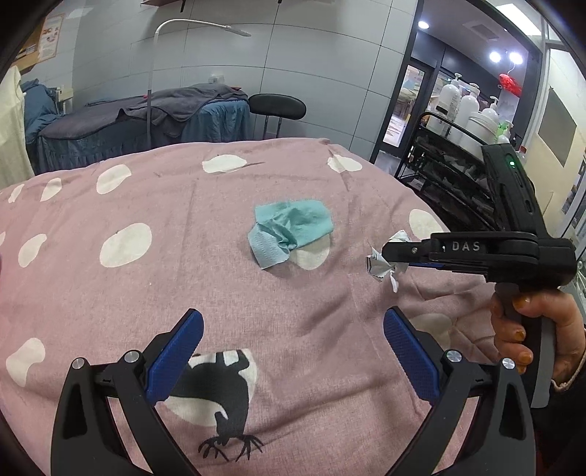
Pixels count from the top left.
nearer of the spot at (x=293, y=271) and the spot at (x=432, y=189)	the spot at (x=293, y=271)
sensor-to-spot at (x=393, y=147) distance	337.2 cm
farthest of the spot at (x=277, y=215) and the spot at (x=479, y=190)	the spot at (x=479, y=190)
